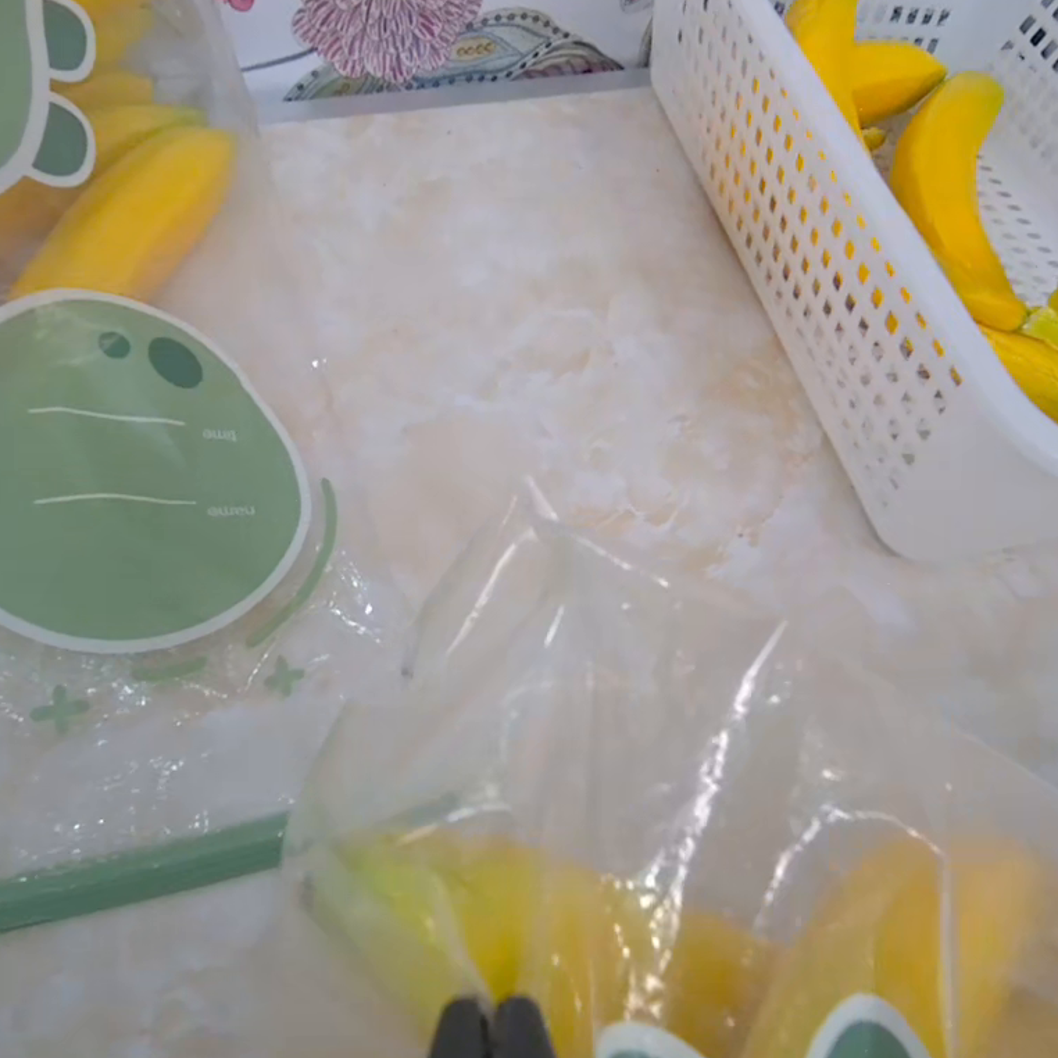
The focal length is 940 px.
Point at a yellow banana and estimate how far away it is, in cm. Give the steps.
Position in the image: (140, 215)
Endpoints: (85, 189), (180, 260)
Size in pixels = √((180 - 85)² + (260 - 189)²) = 119 px
Physical size ≈ 3.9 cm
Distance = focal length × physical size / size in pixels = 940 × 3.9 / 119 = 30.8 cm
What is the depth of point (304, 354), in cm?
34.4
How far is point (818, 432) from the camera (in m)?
0.378
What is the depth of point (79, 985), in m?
0.229
